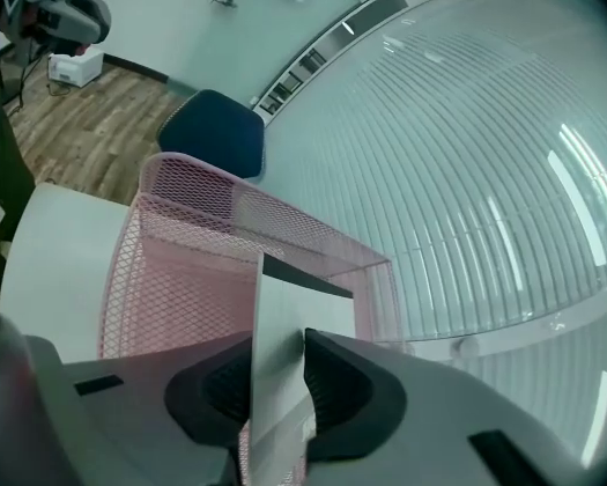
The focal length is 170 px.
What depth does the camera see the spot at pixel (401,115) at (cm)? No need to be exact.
34
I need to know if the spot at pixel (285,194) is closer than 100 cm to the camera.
yes
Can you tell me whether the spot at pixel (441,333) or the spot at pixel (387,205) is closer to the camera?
spot at pixel (441,333)
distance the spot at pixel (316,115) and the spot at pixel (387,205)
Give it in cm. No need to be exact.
50
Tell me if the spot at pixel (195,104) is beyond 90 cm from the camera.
no
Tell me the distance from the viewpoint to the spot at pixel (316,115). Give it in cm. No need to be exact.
59
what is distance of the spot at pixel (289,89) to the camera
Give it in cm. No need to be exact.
153
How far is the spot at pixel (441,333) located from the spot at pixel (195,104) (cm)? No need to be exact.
88
